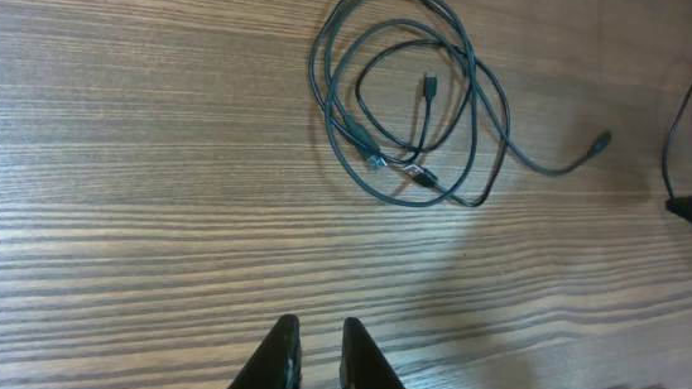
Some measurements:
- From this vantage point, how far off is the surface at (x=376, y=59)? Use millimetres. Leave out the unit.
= 331
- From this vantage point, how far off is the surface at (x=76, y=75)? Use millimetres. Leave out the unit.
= 242
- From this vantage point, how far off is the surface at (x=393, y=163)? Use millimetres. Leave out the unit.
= 336
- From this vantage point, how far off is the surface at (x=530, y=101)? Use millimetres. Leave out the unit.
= 403
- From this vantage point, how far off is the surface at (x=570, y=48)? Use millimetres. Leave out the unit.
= 430
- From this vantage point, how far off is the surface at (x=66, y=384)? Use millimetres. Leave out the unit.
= 235
